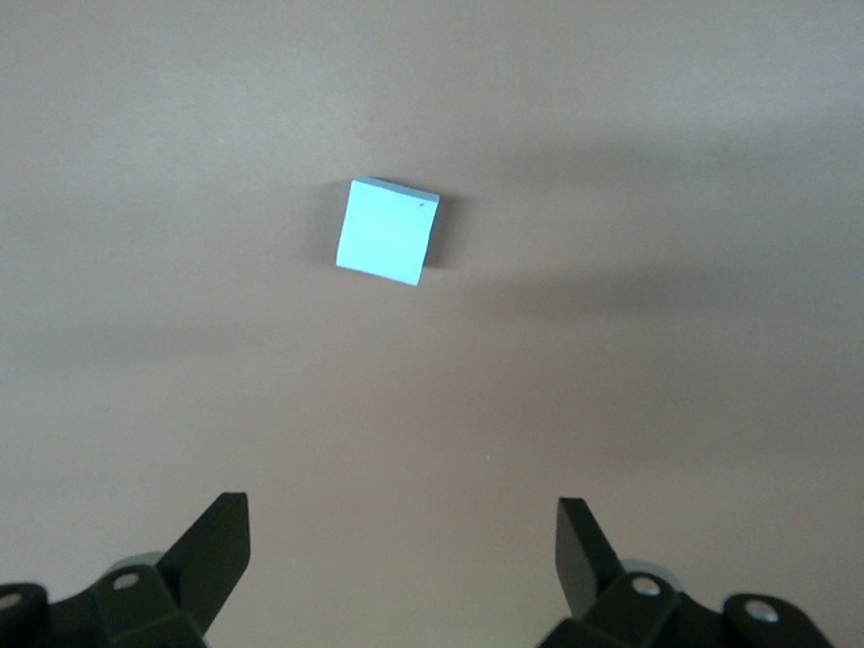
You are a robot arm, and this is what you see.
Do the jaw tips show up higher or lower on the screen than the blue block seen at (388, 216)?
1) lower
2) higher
1
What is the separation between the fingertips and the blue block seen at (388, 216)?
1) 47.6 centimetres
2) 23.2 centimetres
2
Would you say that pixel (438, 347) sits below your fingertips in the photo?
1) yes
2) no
2
